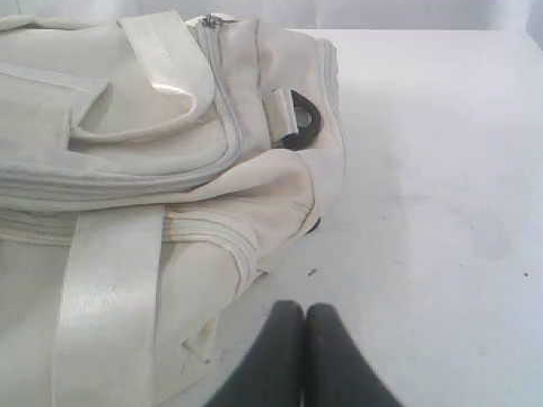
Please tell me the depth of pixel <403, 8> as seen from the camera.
69.8 cm.
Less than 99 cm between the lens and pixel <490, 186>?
Yes.
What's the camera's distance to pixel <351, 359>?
9.2 cm.
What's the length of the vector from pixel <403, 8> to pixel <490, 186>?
37.2 cm.
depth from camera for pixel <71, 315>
21.9 cm.
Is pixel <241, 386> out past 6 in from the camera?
No.
